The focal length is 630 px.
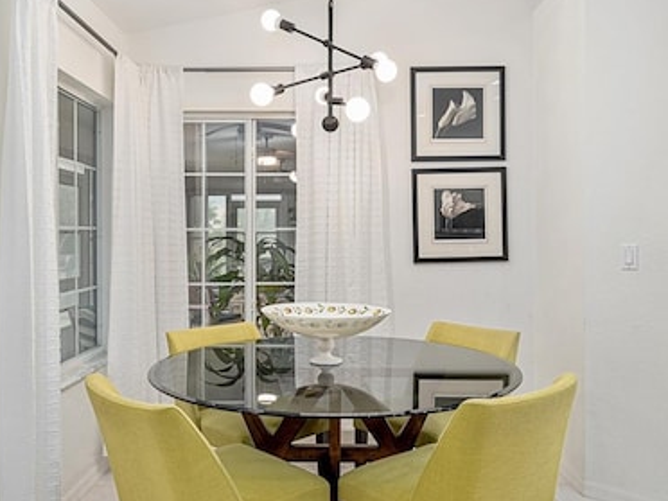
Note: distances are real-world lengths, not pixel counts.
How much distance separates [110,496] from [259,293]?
56.9 inches

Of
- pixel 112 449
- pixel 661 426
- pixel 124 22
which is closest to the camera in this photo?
pixel 112 449

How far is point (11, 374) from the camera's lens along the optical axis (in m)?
2.21

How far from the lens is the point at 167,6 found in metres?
3.58

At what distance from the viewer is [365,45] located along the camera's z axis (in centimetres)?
393

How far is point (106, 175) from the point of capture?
3.76 meters

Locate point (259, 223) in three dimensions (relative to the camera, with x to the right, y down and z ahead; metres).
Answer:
(-0.48, -0.17, 4.00)

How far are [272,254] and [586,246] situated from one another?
1.86m

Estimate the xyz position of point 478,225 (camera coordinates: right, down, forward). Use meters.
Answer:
(0.89, -0.16, 3.91)

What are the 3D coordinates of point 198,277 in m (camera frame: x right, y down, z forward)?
(-0.86, 0.17, 3.98)

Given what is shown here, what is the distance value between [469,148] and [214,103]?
1.61m

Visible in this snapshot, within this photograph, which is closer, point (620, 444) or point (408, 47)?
point (620, 444)

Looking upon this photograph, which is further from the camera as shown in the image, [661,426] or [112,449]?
[661,426]

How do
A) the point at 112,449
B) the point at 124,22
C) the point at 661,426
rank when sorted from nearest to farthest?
the point at 112,449 → the point at 661,426 → the point at 124,22

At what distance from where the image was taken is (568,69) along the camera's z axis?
129 inches

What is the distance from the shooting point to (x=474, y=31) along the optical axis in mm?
3934

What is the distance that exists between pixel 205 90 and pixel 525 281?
231 centimetres

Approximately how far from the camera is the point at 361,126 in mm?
3761

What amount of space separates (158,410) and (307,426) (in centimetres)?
113

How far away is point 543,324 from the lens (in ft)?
12.3

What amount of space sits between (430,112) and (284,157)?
0.95 meters

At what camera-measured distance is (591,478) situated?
3.07 m

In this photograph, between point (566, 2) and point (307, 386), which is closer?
point (307, 386)
